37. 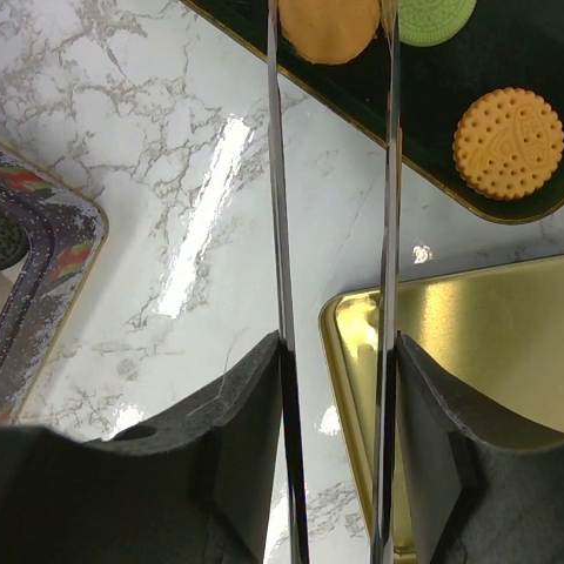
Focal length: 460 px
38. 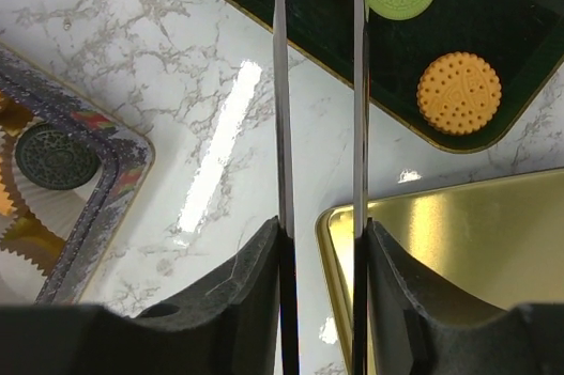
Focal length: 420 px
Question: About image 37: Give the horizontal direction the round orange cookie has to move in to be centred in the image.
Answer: left

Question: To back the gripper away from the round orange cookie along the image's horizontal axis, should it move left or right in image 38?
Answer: left

